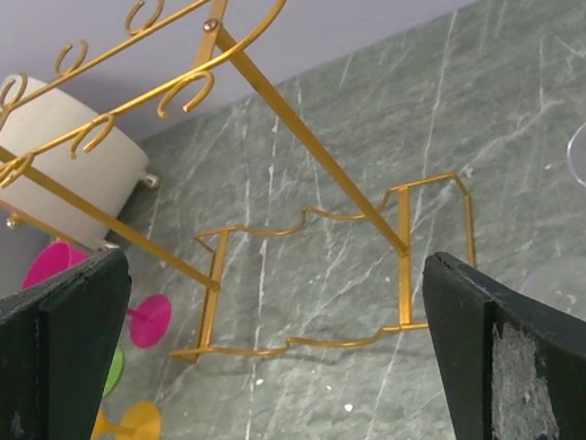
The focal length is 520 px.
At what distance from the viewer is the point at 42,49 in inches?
30.08

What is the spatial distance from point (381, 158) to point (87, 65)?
13.85 inches

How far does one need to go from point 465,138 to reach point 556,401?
1.706 ft

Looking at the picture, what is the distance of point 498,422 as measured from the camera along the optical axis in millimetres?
99

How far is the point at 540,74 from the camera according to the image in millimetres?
547

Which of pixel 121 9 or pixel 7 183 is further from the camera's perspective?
pixel 121 9

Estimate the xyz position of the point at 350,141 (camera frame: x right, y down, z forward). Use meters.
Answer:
(0.074, -0.100, 0.655)

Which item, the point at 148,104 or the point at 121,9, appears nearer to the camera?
the point at 121,9

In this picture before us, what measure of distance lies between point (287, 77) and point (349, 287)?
0.377m

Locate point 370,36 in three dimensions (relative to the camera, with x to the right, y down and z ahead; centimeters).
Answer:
(10.9, -25.7, 71.2)

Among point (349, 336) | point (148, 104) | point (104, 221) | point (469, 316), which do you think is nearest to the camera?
point (469, 316)

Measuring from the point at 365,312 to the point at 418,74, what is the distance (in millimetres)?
311

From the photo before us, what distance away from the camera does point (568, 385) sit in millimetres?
75

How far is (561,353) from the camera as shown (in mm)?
78

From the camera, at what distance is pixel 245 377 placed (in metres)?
0.580

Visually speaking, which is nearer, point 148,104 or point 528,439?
point 528,439

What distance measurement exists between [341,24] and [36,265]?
49.8cm

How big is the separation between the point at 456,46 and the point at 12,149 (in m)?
0.580

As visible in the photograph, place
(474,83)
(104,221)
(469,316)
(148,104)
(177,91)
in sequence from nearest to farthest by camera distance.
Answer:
1. (469,316)
2. (177,91)
3. (104,221)
4. (474,83)
5. (148,104)

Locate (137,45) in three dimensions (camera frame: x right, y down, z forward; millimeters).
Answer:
(-228, -257, 750)

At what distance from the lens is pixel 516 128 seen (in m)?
0.534

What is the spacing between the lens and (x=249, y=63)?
0.995ft

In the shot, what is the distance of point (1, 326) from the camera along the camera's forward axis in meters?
0.088
